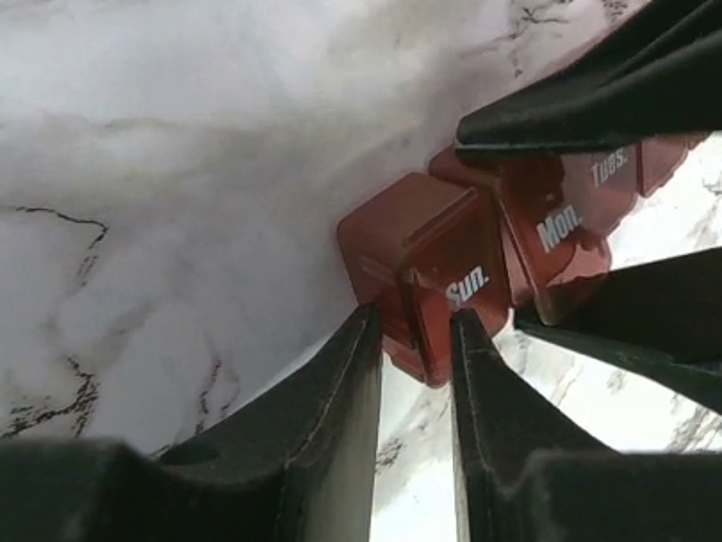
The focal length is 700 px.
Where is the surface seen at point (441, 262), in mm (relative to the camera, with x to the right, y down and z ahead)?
(16, -2, 137)

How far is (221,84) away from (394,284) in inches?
1.92

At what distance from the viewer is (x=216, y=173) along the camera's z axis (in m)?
0.131

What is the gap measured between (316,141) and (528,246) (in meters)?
0.050

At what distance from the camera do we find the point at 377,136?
0.499ft

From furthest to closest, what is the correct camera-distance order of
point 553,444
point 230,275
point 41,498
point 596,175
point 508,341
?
1. point 508,341
2. point 596,175
3. point 230,275
4. point 553,444
5. point 41,498

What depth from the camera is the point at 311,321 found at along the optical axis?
154mm

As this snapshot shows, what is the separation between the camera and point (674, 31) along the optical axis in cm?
12.3

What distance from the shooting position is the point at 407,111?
0.156m

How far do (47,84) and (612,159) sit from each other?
12.3cm

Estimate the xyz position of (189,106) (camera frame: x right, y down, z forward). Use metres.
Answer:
(-0.030, -0.029, 0.125)

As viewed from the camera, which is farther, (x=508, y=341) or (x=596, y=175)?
(x=508, y=341)

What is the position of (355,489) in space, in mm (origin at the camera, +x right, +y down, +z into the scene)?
(-1, 32, 105)

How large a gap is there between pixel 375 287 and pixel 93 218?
0.054 m

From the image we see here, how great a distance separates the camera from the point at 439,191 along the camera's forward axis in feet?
0.471

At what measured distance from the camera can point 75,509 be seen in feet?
0.119

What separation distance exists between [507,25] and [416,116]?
3.7cm

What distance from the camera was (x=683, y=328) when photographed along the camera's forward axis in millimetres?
139

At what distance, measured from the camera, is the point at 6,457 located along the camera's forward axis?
0.126 feet

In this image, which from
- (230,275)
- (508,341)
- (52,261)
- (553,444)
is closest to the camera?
(553,444)

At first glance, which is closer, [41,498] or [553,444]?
[41,498]

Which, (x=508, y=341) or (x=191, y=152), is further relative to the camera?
(x=508, y=341)
